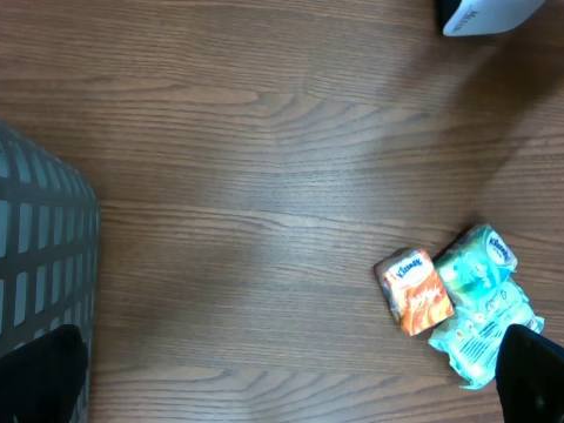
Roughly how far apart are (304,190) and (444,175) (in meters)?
0.155

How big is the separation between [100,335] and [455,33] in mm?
486

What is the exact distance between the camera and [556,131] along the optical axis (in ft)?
1.431

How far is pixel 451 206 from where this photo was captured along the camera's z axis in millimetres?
418

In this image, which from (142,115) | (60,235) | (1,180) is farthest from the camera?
(142,115)

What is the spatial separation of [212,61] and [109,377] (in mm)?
335

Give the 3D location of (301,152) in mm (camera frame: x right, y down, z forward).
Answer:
(20, -62, 399)

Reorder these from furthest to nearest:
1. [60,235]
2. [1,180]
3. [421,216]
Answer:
[421,216]
[60,235]
[1,180]

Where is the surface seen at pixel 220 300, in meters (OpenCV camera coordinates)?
(-0.063, 0.090, 0.386)

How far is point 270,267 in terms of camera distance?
15.47 inches

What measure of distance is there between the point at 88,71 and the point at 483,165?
1.403ft

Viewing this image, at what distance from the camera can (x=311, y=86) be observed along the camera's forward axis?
40.3cm

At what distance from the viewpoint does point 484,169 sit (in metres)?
0.424

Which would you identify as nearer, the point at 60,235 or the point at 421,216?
the point at 60,235

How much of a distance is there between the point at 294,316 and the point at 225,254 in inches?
3.80

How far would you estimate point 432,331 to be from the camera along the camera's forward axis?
16.21 inches

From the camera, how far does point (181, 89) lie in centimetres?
38.6

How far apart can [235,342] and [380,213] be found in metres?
0.202

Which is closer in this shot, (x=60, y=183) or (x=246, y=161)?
(x=60, y=183)

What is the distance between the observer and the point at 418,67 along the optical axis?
418 millimetres

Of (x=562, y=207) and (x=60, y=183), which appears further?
(x=562, y=207)

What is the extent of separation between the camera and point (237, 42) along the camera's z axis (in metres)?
0.395

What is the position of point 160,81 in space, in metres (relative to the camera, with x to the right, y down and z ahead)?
(-0.124, -0.132, 0.383)
